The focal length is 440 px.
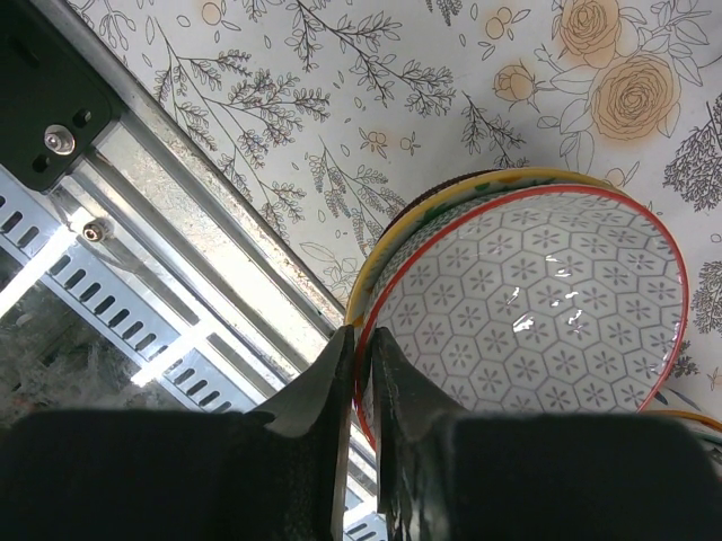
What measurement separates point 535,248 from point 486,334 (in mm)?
39

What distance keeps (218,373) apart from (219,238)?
9.2 cm

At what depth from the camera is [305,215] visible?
9.43 inches

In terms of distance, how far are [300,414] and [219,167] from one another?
188 mm

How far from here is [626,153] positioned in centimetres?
22.0

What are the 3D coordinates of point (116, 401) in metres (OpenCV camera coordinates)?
(-0.167, 0.085, 0.295)

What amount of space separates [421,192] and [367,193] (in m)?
0.028

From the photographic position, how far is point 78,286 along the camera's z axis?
262 millimetres

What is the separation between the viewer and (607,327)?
169 mm

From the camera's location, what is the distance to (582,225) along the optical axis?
15.9cm

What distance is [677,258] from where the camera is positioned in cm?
14.9

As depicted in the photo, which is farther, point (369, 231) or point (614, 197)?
point (369, 231)

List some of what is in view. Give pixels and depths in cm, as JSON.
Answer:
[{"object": "top bowl", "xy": [530, 304], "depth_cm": 17.7}]

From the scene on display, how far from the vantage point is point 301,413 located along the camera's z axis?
2.94 inches

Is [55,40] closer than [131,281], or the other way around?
[55,40]

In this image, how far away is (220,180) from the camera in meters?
0.234

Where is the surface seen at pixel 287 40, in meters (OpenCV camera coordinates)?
(-0.037, -0.111, 0.206)

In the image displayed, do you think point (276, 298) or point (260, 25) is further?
point (276, 298)
